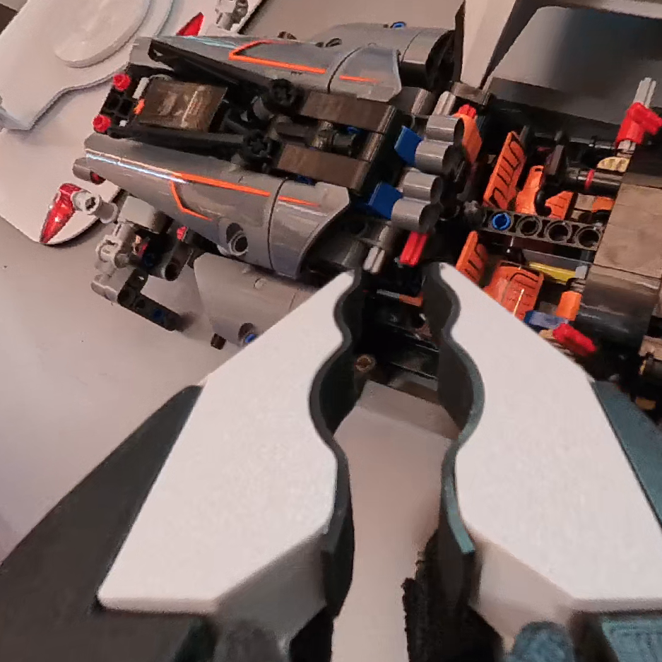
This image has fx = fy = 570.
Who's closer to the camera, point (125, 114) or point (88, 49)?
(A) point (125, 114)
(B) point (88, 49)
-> A
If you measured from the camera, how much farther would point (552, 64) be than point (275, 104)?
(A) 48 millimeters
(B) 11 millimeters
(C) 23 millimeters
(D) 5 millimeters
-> A
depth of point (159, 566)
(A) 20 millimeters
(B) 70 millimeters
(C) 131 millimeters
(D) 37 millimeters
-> B
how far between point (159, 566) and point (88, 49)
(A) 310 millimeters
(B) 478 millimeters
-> A
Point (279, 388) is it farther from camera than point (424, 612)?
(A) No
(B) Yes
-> A
